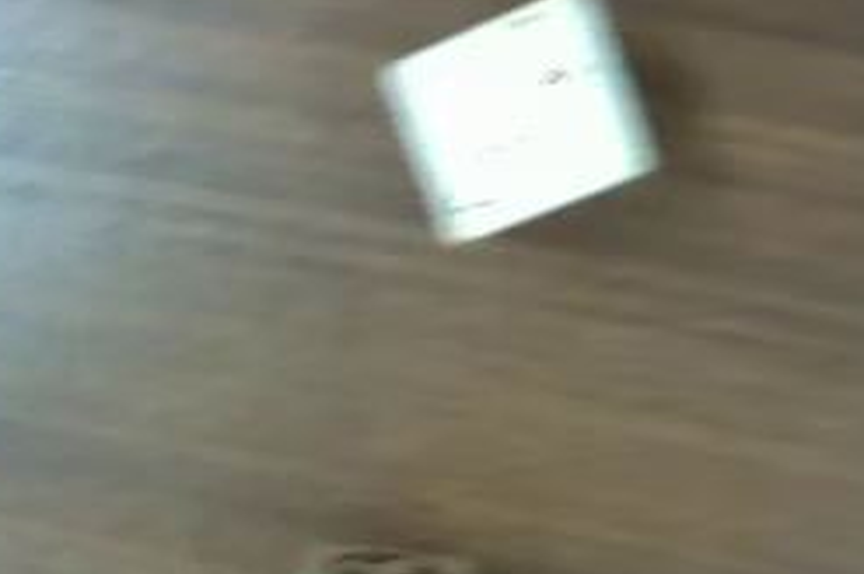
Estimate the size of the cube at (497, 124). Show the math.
Actual span ≈ 3.5 cm
Edge pixels: (411, 158), (626, 74)
Span in the image = sqrt((626 - 411)^2 + (158 - 74)^2) = 231 px
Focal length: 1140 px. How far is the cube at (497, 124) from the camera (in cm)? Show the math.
Distance = focal length * actual span / span in the image = 1140 * 3.5 / 231 = 17.3 cm
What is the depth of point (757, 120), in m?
0.197
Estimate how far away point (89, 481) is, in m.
0.229
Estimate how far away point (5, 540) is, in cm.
23.4
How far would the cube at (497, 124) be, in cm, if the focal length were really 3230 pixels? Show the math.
Distance = focal length * actual span / span in the image = 3230 * 3.5 / 231 = 48.9 cm
